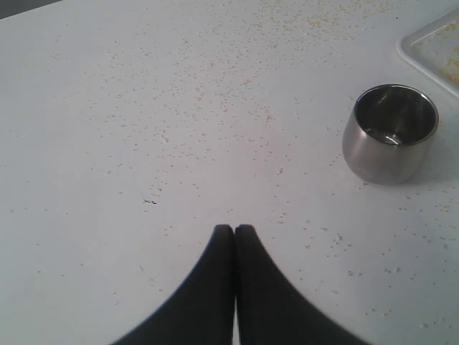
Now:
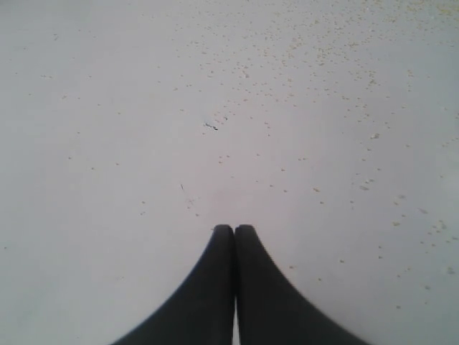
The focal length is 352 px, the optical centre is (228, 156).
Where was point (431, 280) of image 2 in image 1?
[338, 286]
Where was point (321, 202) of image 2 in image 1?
hidden
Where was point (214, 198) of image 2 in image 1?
[170, 270]
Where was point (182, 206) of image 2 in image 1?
[147, 286]
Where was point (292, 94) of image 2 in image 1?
[208, 148]
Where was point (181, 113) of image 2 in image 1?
[121, 197]
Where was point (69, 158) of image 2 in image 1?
[39, 272]
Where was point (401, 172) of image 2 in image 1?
[304, 199]
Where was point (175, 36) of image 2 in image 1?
[92, 114]
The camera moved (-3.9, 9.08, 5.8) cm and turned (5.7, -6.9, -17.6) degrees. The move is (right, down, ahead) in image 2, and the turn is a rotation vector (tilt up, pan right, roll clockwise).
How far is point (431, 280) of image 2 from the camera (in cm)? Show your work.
Same point in image 1: (338, 286)
Lens distortion: small
Corrected for the turn = (338, 286) rotated by (-5.7, 6.9, 17.6) degrees = (337, 370)
Shift in x = 337 − 431 = -94 px
Pixels from centre = 337 − 228 = 109 px
Depth = (focal length × move right − pixels from centre × move ahead) ÷ shift = (352 × (-3.9) − 109 × 5.8) ÷ (-94) = (-1372.8 − 632.2) ÷ (-94) = -2005 ÷ (-94) = 21.3 cm
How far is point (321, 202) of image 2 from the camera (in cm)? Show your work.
Same point in image 1: hidden, so can't triangulate
Depth by eye ≈ 26.0 cm
